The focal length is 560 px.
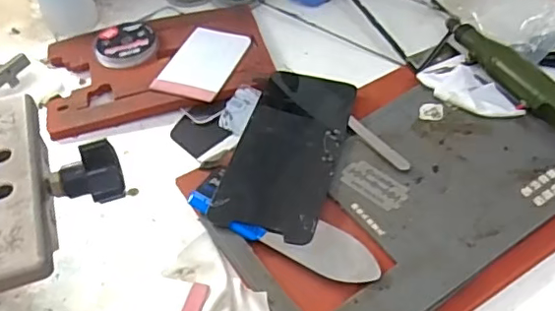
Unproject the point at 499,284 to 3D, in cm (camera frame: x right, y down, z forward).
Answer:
(12.0, 7.0, 30.2)

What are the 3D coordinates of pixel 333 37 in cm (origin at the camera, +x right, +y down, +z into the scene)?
(4.5, -9.5, 45.3)

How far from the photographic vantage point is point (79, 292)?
318mm

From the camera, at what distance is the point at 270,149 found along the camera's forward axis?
36.1cm

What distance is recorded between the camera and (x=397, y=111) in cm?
38.2

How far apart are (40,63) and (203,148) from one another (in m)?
0.167

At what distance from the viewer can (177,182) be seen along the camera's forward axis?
0.363m

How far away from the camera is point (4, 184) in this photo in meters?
0.172

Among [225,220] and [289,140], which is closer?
[225,220]

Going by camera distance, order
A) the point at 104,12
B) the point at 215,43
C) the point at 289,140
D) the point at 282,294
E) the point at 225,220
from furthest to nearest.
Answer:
the point at 104,12, the point at 215,43, the point at 289,140, the point at 225,220, the point at 282,294

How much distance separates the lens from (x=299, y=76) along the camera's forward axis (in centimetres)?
40.3

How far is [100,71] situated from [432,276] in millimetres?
286

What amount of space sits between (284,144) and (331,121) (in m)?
0.036

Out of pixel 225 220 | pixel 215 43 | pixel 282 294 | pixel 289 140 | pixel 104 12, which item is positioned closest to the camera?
pixel 282 294

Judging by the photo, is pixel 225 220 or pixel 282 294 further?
pixel 225 220

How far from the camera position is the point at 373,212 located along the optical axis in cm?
32.9

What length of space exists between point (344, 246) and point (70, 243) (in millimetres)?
164

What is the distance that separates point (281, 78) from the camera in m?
0.404

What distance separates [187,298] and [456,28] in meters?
0.290

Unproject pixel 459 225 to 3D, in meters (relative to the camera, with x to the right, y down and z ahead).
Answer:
(0.103, 0.040, 0.317)

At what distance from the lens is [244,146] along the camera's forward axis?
364 millimetres

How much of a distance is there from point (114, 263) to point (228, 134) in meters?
0.115

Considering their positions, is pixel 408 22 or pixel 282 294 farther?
pixel 408 22
